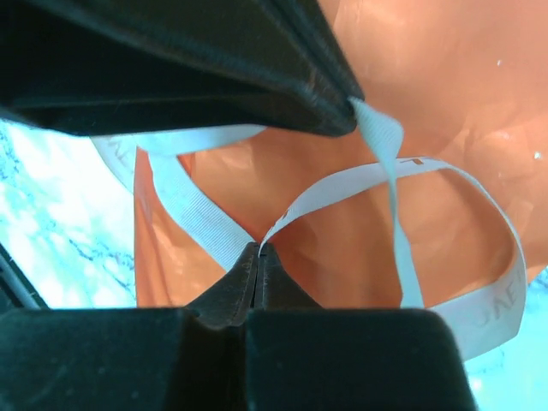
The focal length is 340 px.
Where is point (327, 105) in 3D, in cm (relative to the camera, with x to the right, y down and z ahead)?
(1.1, -2.3, 7.5)

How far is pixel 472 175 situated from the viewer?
0.14 metres

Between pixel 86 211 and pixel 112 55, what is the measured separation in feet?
0.79

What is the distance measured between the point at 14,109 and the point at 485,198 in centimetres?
16.2

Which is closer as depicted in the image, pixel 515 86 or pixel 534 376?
pixel 515 86

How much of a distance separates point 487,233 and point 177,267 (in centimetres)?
14.7

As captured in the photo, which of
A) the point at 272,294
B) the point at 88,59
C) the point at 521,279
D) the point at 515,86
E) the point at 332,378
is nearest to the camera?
the point at 332,378

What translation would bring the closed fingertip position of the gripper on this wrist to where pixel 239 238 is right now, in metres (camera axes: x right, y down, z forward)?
(-0.011, -0.005, 0.009)

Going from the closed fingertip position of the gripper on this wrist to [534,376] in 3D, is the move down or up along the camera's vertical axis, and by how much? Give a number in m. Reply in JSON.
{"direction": "down", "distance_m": 0.062}

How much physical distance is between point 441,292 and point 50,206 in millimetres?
300

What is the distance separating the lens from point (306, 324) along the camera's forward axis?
0.03 metres

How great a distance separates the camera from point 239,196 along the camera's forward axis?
0.518 ft

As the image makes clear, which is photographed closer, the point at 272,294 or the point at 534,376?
the point at 272,294

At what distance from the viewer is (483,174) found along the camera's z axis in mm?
139

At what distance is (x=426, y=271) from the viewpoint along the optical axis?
0.16 meters

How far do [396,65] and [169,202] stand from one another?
0.386ft

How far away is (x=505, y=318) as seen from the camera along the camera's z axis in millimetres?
156

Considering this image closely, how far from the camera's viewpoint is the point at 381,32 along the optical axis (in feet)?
0.43

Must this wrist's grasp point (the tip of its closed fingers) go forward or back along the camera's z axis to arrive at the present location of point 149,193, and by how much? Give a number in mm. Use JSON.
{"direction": "forward", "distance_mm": 25}

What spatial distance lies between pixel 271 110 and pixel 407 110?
0.08 m

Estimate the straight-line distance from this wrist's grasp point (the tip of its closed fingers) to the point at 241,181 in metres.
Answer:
0.03

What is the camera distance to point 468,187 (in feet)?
0.47

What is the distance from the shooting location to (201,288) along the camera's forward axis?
6.65 inches

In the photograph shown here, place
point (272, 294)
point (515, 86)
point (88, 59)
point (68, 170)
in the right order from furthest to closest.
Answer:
point (68, 170) → point (515, 86) → point (272, 294) → point (88, 59)

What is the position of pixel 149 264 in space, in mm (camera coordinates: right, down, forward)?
(-70, 31, 186)

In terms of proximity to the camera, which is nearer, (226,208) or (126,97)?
(126,97)

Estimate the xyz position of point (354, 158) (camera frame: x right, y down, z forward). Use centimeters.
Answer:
(3.4, -2.1, 14.6)
